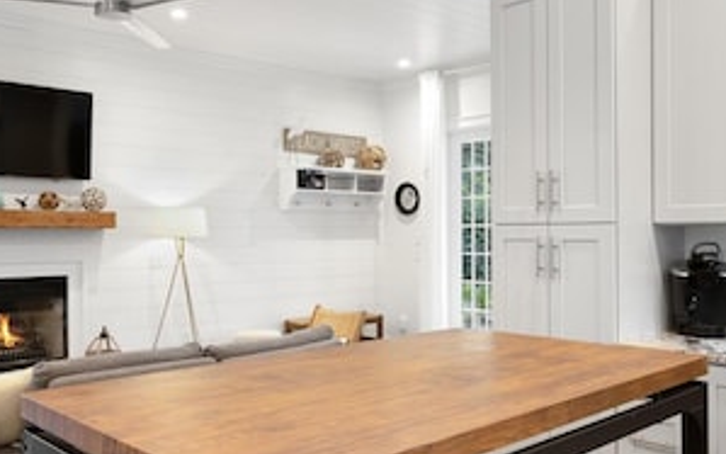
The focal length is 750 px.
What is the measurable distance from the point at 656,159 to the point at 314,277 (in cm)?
461

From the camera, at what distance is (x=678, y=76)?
2948 mm

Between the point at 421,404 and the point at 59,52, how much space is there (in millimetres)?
5304

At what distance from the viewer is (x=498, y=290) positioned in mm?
3242

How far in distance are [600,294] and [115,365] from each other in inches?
77.1

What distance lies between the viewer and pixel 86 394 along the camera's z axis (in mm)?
1367

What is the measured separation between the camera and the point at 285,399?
4.23ft

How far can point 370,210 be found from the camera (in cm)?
768

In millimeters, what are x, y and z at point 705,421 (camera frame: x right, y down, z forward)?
(776, 440, 1688)

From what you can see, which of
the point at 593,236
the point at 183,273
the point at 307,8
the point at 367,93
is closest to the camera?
the point at 593,236

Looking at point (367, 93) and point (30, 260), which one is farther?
point (367, 93)

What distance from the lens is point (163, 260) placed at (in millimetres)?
6260

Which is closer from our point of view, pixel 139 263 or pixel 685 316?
pixel 685 316

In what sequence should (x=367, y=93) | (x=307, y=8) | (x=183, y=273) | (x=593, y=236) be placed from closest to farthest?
(x=593, y=236) < (x=307, y=8) < (x=183, y=273) < (x=367, y=93)

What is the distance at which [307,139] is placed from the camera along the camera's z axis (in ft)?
23.4

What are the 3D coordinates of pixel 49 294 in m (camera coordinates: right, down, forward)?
(-2.35, 0.51, 5.66)

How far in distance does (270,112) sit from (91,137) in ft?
5.67

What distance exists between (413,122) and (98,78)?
302cm

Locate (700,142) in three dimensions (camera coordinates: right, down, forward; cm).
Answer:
(131, -33, 288)

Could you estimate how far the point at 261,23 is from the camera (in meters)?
5.60

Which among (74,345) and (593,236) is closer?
(593,236)

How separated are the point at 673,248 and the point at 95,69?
15.0 feet

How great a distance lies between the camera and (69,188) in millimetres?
5760
